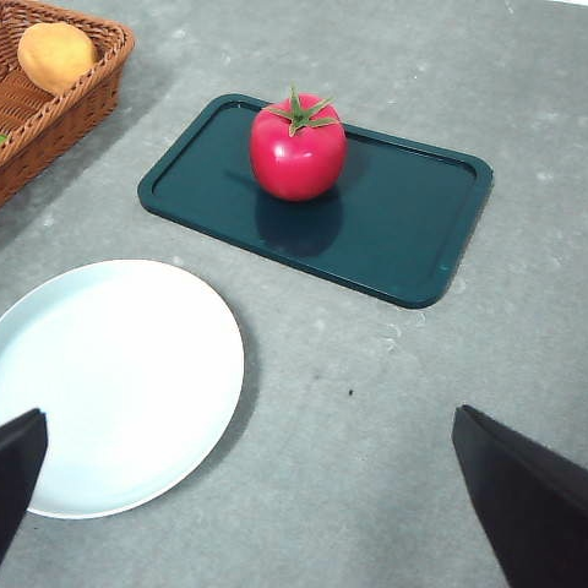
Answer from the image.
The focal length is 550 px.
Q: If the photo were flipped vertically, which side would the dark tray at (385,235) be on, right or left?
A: right
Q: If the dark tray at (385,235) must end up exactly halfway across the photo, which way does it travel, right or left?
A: left
